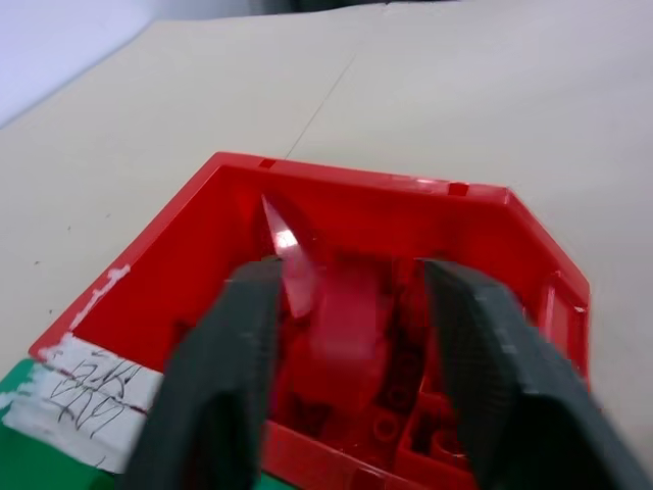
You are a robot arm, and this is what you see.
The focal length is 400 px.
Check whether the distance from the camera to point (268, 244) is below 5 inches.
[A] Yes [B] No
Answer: B
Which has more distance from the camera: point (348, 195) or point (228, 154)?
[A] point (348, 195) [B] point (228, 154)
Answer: B
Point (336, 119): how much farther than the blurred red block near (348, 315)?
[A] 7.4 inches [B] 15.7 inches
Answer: A
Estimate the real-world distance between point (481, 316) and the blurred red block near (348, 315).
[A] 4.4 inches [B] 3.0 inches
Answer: A
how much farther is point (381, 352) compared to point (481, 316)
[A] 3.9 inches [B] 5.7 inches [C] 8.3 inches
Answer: A
